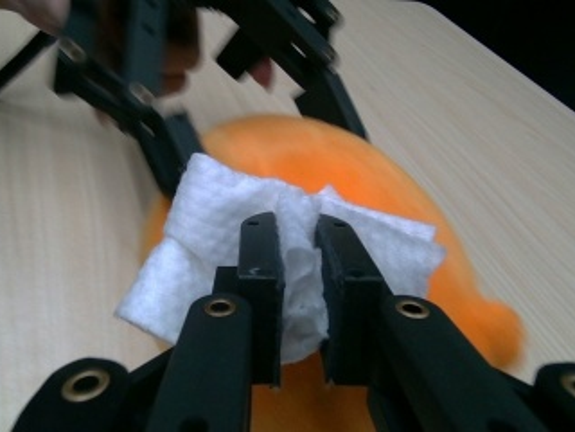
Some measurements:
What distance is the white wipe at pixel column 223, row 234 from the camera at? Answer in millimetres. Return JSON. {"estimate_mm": 88}
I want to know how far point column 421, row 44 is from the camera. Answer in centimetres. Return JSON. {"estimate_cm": 52.7}
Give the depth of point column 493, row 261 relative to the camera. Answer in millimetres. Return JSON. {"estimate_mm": 289}
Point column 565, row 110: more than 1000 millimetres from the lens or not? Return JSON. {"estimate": false}
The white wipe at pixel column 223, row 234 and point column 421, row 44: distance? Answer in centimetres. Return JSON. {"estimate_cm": 52.9}
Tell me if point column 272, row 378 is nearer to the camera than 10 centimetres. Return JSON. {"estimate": true}
